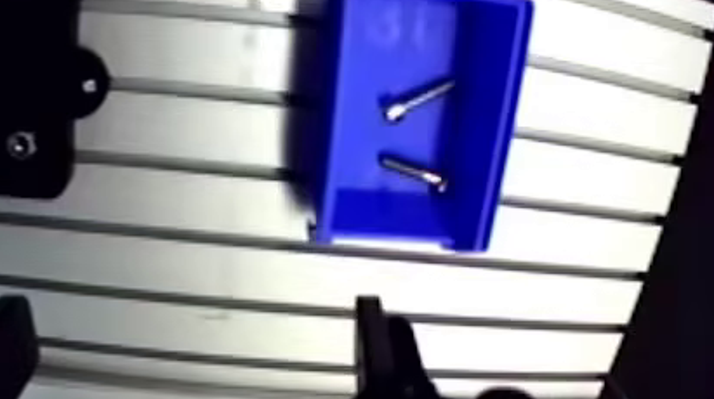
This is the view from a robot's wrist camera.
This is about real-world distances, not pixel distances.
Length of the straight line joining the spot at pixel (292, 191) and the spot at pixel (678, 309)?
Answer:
The distance is about 157.8 centimetres.
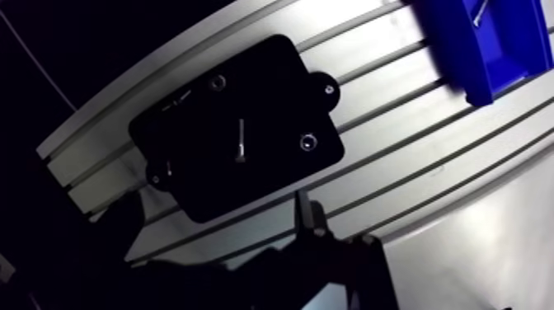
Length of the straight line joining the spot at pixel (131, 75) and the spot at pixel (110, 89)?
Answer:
The distance is about 3.2 centimetres.
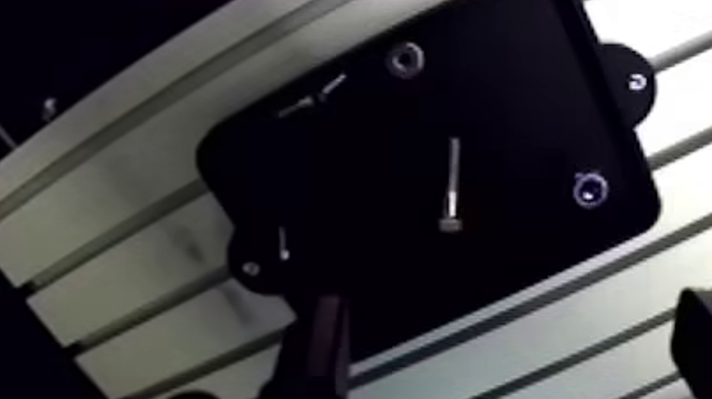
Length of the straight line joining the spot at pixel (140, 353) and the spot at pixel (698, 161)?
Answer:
The distance is about 34.8 centimetres.
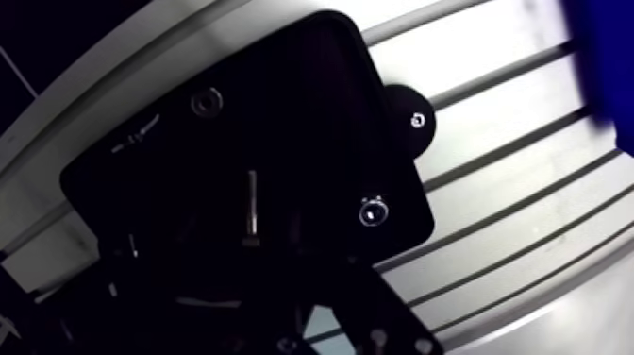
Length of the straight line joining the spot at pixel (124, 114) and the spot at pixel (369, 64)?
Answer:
The distance is about 14.2 centimetres.
